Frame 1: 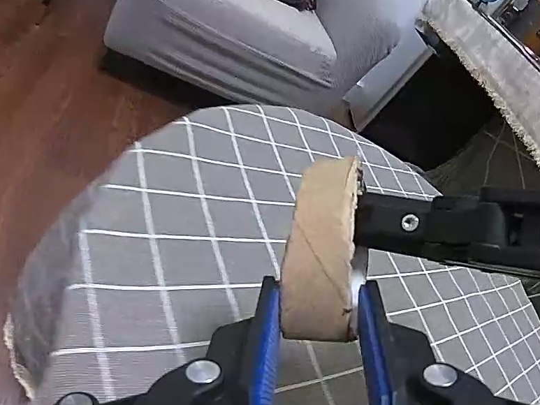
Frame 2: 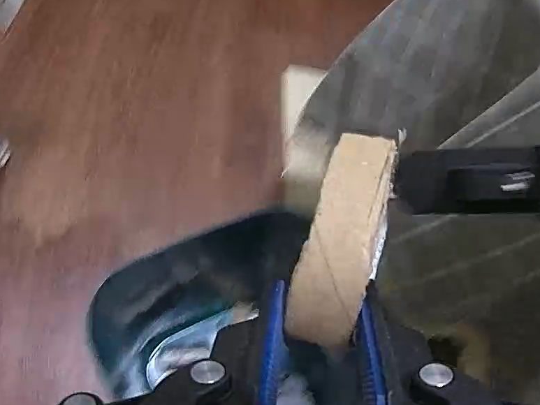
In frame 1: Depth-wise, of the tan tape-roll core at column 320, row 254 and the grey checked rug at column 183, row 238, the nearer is the tan tape-roll core.
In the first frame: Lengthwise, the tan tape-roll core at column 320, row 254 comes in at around 0.055 m.
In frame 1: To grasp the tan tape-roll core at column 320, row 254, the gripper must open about 0.018 m.
